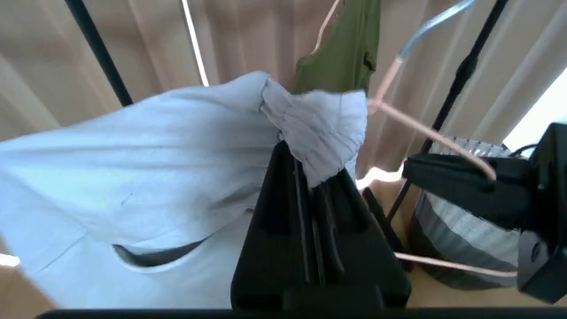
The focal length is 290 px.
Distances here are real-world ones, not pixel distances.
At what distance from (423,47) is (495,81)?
0.43m

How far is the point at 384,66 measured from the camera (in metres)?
0.91

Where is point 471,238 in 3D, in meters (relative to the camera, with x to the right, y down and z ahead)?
(0.621, 0.254, 0.922)

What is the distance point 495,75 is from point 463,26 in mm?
337

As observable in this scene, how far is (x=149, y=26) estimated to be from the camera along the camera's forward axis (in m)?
0.66

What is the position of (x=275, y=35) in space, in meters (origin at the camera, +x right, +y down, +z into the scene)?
(-0.012, -0.323, 0.747)

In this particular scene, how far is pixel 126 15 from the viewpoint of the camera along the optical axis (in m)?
0.63

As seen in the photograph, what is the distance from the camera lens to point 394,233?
1244 millimetres

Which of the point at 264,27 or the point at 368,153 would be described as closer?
the point at 264,27

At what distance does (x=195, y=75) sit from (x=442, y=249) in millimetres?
1002

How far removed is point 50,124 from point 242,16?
23.40 inches

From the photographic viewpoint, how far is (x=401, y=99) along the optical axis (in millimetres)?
1043

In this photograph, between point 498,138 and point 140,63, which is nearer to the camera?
point 140,63

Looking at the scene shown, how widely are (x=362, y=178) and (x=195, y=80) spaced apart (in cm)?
92.9

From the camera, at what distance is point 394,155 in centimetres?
131.4

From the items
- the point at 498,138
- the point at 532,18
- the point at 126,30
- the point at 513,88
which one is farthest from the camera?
the point at 498,138

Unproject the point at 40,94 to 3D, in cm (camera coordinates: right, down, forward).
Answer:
(-58.8, -16.3, 70.3)

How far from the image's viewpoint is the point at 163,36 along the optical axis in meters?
0.68

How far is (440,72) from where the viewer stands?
0.98 meters

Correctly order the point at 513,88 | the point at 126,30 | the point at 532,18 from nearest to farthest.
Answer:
1. the point at 126,30
2. the point at 532,18
3. the point at 513,88

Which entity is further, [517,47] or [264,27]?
[517,47]

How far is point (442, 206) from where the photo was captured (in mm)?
957

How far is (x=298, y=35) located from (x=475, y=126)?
1.00 meters
